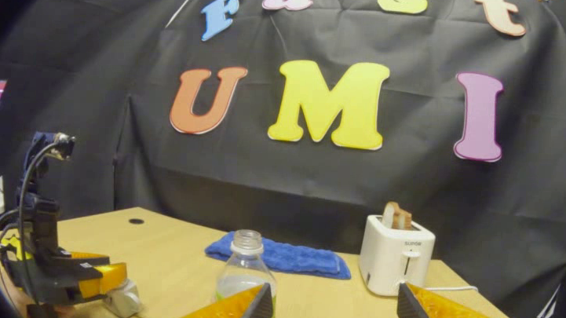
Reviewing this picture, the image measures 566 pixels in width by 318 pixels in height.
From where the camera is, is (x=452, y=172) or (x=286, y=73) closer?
(x=452, y=172)

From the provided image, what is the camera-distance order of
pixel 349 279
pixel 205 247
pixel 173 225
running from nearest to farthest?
pixel 349 279, pixel 205 247, pixel 173 225

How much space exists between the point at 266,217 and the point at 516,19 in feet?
4.185

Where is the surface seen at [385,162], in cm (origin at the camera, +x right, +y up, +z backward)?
(27.9, -1.0, -65.2)

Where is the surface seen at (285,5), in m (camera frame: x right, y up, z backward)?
(-0.038, 0.759, -0.907)

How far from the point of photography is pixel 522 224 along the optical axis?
0.446 metres

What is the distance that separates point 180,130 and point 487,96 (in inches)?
43.41

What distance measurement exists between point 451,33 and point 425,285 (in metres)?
0.892

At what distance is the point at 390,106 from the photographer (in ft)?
2.184

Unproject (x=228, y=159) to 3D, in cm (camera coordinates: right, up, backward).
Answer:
(-19.2, -0.1, -86.1)

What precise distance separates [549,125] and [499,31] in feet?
1.399

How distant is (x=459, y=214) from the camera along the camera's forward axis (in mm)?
556

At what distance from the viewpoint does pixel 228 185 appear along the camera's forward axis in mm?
844

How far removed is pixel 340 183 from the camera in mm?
700

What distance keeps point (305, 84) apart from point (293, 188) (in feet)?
1.241

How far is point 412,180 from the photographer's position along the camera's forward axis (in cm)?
61.6

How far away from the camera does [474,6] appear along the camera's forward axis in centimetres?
58.3

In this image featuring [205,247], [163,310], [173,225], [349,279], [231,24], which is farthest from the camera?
[231,24]

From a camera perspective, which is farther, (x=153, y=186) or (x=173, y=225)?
(x=153, y=186)

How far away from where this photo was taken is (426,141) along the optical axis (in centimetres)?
60.4

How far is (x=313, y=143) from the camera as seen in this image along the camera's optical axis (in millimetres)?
750

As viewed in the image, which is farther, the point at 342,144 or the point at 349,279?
the point at 342,144

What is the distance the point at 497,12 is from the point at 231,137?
1164mm
